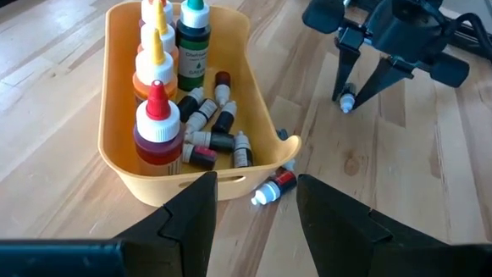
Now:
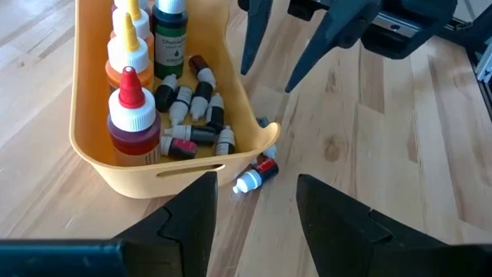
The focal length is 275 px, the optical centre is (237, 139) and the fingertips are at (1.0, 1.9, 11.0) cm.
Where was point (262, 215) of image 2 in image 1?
[280, 226]
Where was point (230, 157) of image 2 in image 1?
[250, 170]
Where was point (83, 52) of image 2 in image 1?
[112, 65]
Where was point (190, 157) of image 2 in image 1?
[210, 165]
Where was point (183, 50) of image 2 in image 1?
[205, 62]
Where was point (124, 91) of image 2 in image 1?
[151, 104]
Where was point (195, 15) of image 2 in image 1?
[217, 29]
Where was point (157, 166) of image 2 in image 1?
[179, 176]
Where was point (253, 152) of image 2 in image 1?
[273, 165]
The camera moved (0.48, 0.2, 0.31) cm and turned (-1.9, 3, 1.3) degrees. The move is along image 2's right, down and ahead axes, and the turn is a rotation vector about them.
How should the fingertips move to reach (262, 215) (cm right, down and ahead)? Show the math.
Same point in image 1: (280, 226)
Lens distortion: small
Corrected for the turn = (280, 226) rotated by (1.9, -3, -1.3) degrees = (267, 215)
Parallax in x = 267 - 262 = 5 px, too small to triangulate
Depth ≈ 25.2 cm
Right of the camera = (x - centre x) * depth / focal length = (262 - 237) * 25.2 / 275 = 2.3 cm
Down from the camera = (y - centre y) * depth / focal length = (215 - 139) * 25.2 / 275 = 7.0 cm
Offset = (right, down, depth) - fingertips = (2.3, 7.0, 25.2) - (1.0, 1.9, 11.0) = (1.3, 5.1, 14.2) cm
Between the fingers? no
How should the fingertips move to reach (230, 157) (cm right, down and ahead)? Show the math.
Same point in image 1: (250, 170)
Lens distortion: small
Corrected for the turn = (250, 170) rotated by (1.9, -3, -1.3) degrees = (236, 161)
Parallax in x = 236 - 230 = 6 px, too small to triangulate
Depth ≈ 18.4 cm
Right of the camera = (x - centre x) * depth / focal length = (230 - 237) * 18.4 / 275 = -0.5 cm
Down from the camera = (y - centre y) * depth / focal length = (157 - 139) * 18.4 / 275 = 1.2 cm
Offset = (right, down, depth) - fingertips = (-0.5, 1.2, 18.4) - (1.0, 1.9, 11.0) = (-1.5, -0.7, 7.4) cm
Between the fingers? no
